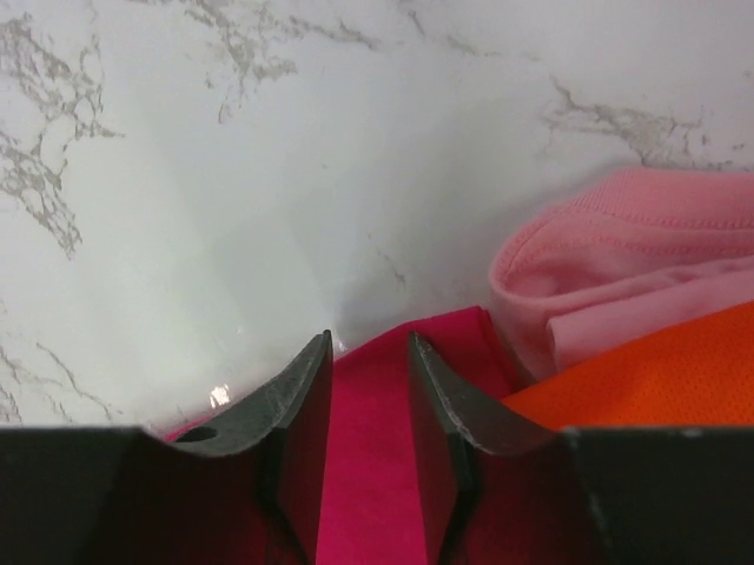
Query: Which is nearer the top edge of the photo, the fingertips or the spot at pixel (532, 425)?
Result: the fingertips
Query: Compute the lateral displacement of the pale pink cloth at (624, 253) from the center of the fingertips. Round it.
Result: right by 7 cm
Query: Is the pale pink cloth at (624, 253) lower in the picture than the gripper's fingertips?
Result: no
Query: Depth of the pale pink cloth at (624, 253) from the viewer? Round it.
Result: around 12 cm
